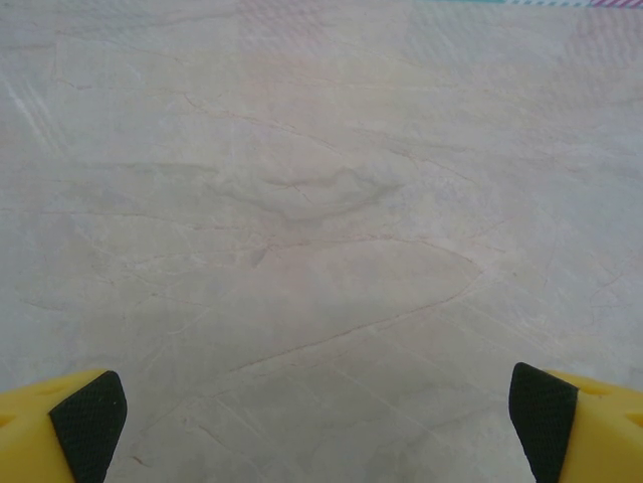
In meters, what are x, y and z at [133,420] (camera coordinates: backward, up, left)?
(-0.137, -0.062, 0.064)

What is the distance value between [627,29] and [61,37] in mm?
463

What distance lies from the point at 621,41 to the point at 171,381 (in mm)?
419

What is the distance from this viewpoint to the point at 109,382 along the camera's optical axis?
0.311 ft

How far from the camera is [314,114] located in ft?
0.808

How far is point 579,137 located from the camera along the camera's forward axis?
0.805 feet

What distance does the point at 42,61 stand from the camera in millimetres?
269

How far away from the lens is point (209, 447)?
13.3cm

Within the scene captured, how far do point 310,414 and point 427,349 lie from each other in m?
0.053

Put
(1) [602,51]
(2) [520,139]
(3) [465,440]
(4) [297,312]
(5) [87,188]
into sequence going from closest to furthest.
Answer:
(3) [465,440] → (4) [297,312] → (5) [87,188] → (2) [520,139] → (1) [602,51]

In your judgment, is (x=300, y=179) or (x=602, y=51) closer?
(x=300, y=179)

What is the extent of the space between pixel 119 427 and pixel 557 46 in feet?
1.269

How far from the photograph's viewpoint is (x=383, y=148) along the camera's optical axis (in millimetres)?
230

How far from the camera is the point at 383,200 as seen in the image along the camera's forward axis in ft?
0.672

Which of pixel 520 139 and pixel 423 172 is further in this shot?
pixel 520 139

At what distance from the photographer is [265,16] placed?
324mm

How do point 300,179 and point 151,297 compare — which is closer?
point 151,297

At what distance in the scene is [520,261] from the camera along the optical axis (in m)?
0.186

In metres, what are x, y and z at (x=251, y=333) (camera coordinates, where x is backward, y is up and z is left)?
(-0.158, -0.036, 0.026)

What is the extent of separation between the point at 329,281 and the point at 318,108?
128 mm

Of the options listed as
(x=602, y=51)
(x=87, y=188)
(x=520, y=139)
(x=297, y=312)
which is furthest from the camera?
(x=602, y=51)

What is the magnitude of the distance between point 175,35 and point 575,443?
337mm

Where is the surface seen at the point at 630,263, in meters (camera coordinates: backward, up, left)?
(-0.188, -0.010, -0.151)
